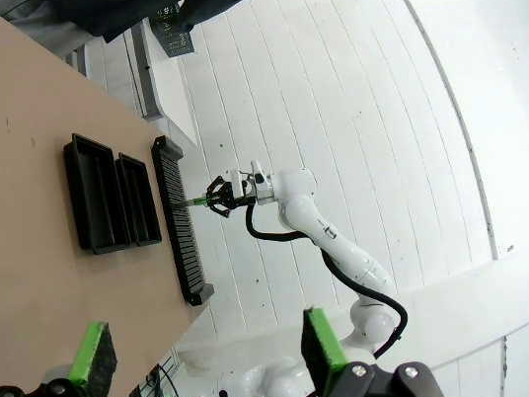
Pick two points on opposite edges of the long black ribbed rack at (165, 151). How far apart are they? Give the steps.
True size ≈ 47.1 cm
Edge pixels: (162, 136), (201, 303)
Size in the image = √((201 - 162)² + (303 - 136)²) = 171 px
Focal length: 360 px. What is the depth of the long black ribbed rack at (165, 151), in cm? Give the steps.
Depth = focal length × true size / size in the image = 360 × 47.1 / 171 = 99.2 cm
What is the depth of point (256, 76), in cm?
216.3
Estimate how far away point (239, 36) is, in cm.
220.8
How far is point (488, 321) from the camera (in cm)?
170.5
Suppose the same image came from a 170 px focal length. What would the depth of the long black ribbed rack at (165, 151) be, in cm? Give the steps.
Depth = focal length × true size / size in the image = 170 × 47.1 / 171 = 46.8 cm
